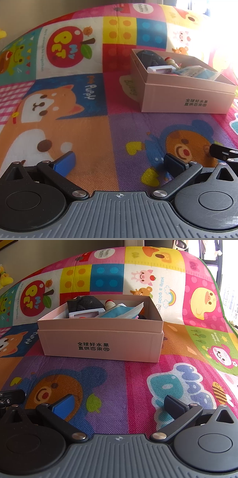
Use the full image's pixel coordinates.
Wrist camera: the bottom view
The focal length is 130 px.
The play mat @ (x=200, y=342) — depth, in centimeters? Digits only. 33.7
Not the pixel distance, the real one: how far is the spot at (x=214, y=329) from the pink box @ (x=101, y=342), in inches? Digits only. 16.5
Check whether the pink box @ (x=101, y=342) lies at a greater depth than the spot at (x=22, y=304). No
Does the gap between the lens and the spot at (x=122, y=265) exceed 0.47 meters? No
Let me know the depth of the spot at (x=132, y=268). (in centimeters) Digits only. 34.9
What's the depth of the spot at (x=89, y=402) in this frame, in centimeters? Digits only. 15.0
